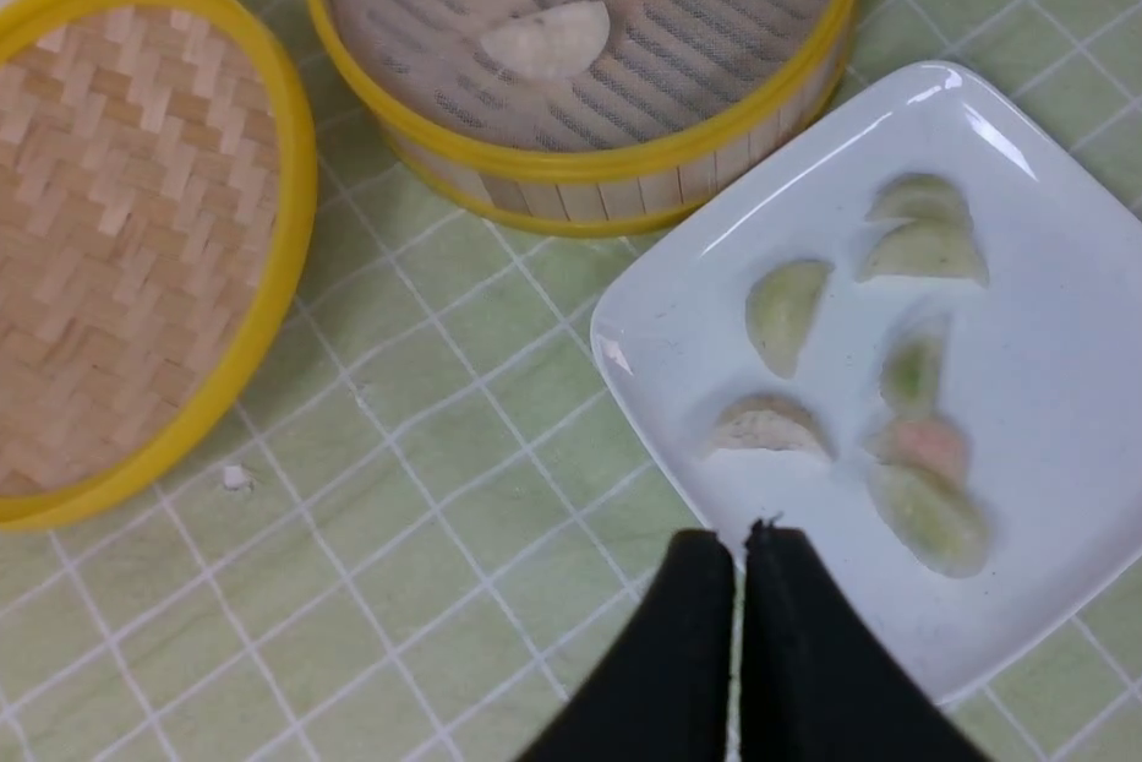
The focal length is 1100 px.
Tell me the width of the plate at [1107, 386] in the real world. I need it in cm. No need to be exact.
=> About 24cm.
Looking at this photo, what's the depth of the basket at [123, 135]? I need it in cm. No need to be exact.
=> About 52cm.
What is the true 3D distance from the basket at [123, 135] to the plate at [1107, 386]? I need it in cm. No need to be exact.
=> About 46cm.
